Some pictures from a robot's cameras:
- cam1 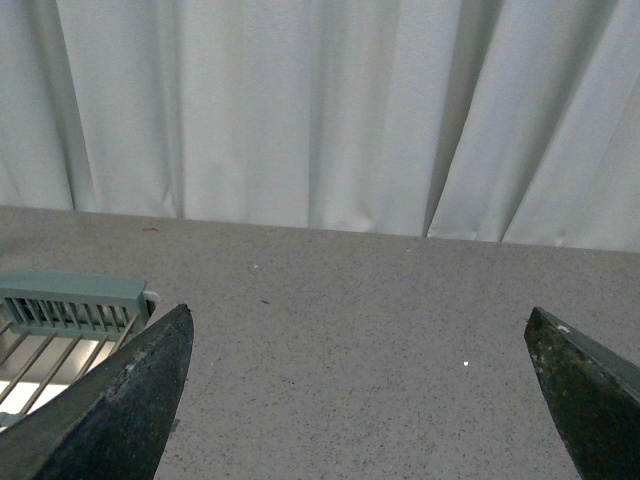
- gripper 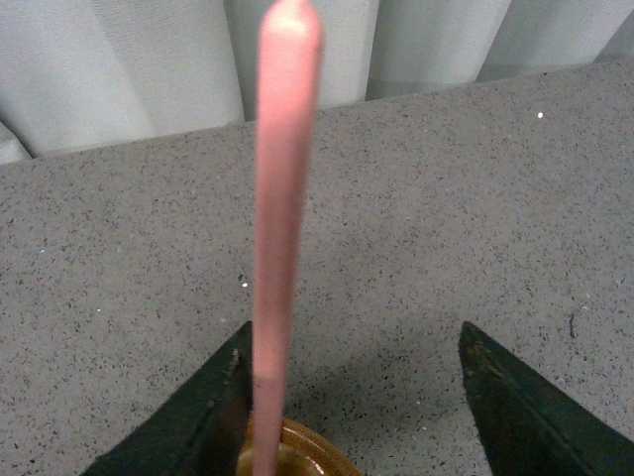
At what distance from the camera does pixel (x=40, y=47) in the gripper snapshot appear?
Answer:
24.3cm
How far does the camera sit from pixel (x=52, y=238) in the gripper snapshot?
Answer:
26.6cm
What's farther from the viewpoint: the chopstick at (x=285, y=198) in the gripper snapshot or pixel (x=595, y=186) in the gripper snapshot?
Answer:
Pixel (x=595, y=186) in the gripper snapshot
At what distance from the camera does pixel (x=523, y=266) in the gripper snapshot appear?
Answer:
26.7cm
